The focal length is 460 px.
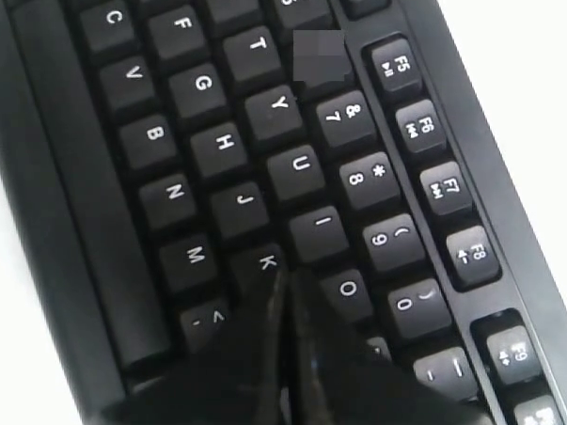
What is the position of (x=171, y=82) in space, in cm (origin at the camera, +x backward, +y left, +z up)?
(-13.8, 3.3, 3.9)

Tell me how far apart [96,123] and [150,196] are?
0.03m

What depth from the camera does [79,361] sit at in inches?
5.50

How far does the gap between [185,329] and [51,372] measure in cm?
5.5

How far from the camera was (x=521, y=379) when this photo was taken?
12.8 cm

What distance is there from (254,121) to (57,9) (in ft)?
0.23

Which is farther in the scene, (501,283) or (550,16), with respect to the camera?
(550,16)

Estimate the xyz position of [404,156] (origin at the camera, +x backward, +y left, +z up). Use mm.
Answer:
(-134, -35, 16)

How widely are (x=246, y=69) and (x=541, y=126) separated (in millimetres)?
98

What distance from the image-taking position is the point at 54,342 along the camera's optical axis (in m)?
0.14

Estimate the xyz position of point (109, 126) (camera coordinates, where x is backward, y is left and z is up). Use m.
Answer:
(-0.139, 0.052, 0.026)

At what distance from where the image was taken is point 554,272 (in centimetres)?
14.9

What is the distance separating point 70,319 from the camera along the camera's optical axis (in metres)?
0.14

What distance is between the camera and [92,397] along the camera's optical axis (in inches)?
5.46

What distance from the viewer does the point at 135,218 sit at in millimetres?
137

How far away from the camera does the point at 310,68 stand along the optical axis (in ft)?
0.45

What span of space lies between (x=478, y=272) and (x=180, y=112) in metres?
0.10

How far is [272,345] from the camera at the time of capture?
80 mm

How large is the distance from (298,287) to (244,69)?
2.74 inches
